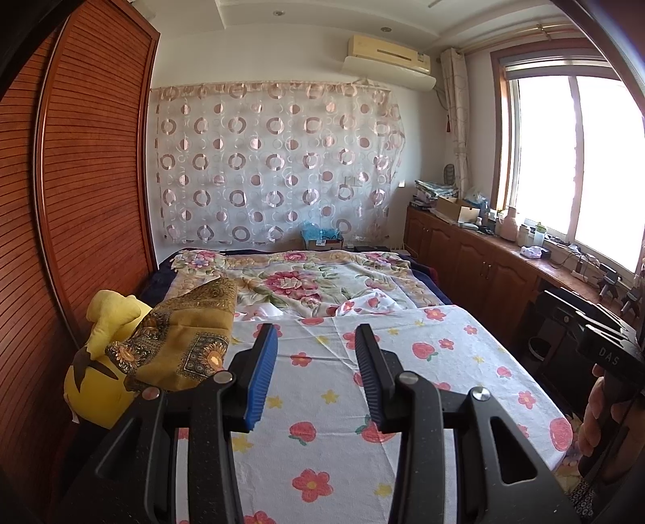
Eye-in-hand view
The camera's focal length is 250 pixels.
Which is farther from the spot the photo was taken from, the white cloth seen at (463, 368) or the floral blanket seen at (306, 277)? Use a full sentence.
In this photo, of the white cloth seen at (463, 368) and the floral blanket seen at (306, 277), the more distant one is the floral blanket.
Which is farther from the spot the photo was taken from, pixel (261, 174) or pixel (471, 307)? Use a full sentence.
In this photo, of pixel (261, 174) and pixel (471, 307), the more distant one is pixel (261, 174).
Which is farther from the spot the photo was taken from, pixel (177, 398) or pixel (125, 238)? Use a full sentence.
In this photo, of pixel (177, 398) and pixel (125, 238), the more distant one is pixel (125, 238).
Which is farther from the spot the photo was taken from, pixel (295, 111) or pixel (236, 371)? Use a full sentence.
In this photo, of pixel (295, 111) and pixel (236, 371), the more distant one is pixel (295, 111).
